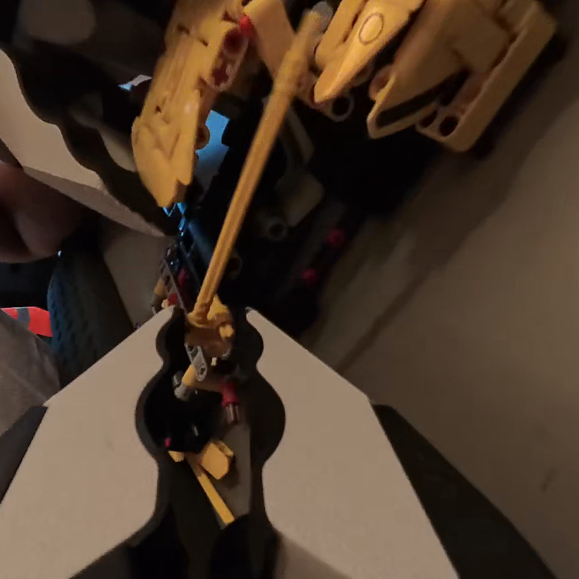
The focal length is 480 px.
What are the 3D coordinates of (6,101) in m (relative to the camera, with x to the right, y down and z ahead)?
(-0.100, -0.065, 0.165)

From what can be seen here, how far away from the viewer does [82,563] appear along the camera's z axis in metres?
0.06

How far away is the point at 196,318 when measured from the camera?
14.2 centimetres

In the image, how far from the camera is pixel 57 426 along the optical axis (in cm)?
8.1

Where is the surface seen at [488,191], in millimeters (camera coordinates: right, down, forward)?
(49, -23, 138)

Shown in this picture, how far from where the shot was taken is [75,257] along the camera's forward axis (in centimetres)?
41.4

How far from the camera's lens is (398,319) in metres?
0.15

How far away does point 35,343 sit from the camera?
37.7 cm

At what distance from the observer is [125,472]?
7.3 cm

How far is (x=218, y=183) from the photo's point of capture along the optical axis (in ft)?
0.57

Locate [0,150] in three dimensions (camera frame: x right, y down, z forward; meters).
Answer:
(-0.107, -0.050, 0.169)

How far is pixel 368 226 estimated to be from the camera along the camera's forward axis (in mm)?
169
